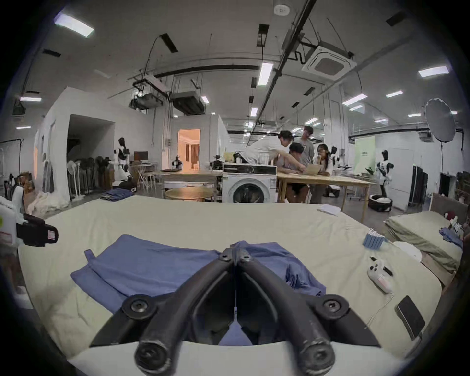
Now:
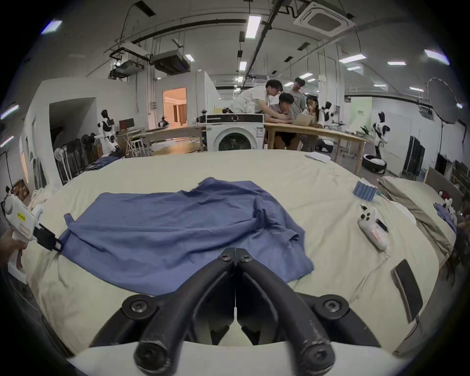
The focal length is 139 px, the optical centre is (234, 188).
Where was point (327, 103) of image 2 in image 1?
[333, 148]
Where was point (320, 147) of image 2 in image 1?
[328, 193]
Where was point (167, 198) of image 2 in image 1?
[199, 256]
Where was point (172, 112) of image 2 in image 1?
[185, 150]
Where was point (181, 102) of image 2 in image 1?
[194, 142]
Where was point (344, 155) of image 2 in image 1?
[351, 198]
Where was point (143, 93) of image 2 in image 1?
[159, 129]
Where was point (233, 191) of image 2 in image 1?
[262, 253]
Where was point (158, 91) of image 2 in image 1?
[174, 129]
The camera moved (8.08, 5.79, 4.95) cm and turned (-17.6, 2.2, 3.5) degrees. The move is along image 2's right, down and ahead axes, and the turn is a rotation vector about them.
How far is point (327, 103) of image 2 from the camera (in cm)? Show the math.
Same point in image 1: (333, 148)
Lens distortion: too large to triangulate
Depth ≈ 292.2 cm
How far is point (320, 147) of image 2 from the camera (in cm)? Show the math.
Same point in image 1: (328, 193)
Lens distortion: too large to triangulate
Depth ≈ 348.6 cm
